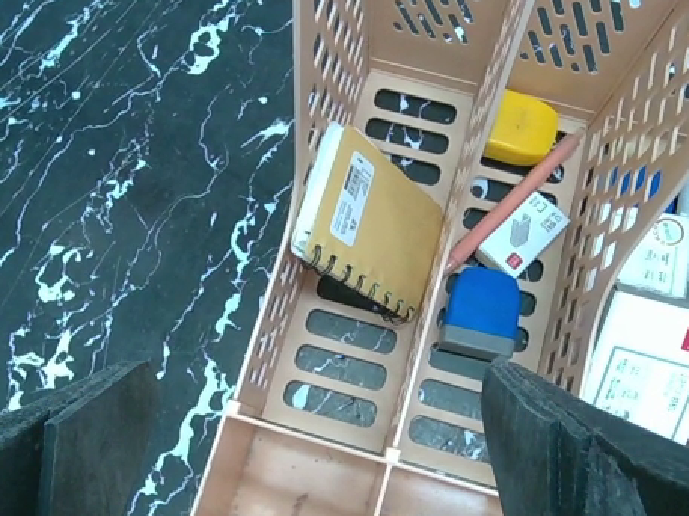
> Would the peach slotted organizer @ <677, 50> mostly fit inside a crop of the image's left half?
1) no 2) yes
1) no
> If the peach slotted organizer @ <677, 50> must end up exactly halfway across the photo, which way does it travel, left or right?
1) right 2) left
2) left
